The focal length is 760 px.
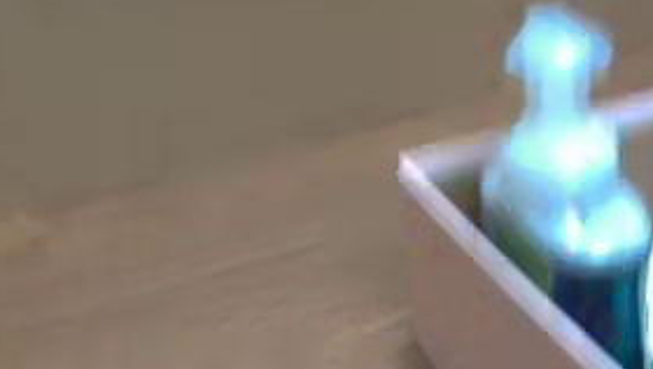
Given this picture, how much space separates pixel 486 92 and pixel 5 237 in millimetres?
425

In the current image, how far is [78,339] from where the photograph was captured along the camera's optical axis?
44.5 centimetres

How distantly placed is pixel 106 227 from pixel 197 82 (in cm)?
13.8

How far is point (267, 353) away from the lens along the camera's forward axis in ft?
1.372

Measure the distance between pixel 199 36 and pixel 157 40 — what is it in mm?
34

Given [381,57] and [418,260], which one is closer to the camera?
[418,260]

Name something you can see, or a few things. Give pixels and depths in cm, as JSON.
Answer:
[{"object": "container", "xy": [479, 295], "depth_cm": 31.6}]

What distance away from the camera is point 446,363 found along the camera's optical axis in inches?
14.90

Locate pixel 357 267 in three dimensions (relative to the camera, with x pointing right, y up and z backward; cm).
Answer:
(1.7, -5.1, -48.1)

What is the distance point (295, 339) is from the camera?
0.426 meters

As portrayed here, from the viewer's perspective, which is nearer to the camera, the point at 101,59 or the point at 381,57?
the point at 101,59

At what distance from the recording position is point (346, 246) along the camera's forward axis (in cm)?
50.1

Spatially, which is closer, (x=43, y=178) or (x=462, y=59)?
(x=43, y=178)

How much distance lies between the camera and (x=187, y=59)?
0.594 meters

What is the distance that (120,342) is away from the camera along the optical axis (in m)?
0.438

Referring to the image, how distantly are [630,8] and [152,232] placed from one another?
1.515 feet

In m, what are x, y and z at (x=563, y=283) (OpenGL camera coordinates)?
(0.088, -0.038, -0.313)

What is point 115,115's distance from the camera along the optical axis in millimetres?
591
